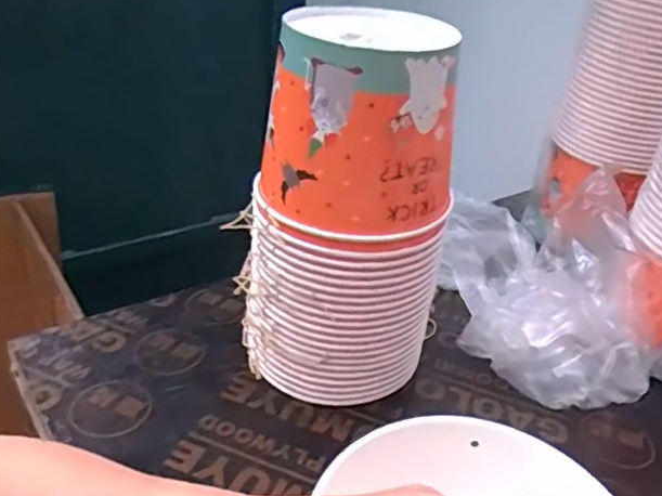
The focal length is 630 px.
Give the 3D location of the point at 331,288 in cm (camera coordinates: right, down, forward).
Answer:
(0.0, 3.1, 48.5)

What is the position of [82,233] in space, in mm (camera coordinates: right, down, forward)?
(-547, -32, 1404)

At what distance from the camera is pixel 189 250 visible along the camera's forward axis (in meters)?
1.597

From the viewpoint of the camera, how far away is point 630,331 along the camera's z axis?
58.7cm

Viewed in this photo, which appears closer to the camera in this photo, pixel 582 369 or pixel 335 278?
pixel 335 278

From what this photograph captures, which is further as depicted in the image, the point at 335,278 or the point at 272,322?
the point at 272,322

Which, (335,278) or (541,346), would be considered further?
(541,346)

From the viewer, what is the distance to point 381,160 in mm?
442

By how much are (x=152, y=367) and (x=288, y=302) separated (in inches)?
6.13

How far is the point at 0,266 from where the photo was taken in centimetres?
120.4

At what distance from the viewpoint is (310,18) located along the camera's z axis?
1.598 ft

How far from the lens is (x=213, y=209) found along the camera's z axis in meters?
1.547

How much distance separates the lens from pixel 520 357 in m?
0.545

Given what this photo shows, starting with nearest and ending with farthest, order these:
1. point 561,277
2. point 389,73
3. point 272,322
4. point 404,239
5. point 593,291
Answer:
point 389,73 < point 404,239 < point 272,322 < point 561,277 < point 593,291

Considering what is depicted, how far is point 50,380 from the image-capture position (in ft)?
1.801

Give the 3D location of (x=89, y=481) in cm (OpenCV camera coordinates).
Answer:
(-10.8, 10.5, 28.4)

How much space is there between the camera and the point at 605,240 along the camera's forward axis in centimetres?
66.6

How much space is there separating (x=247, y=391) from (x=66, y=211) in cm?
96.0

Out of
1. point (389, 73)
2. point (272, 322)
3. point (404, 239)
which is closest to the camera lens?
point (389, 73)

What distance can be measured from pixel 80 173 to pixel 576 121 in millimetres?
984

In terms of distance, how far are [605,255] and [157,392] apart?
1.555 ft

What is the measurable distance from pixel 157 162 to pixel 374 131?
103.2 centimetres

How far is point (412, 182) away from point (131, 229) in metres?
1.123
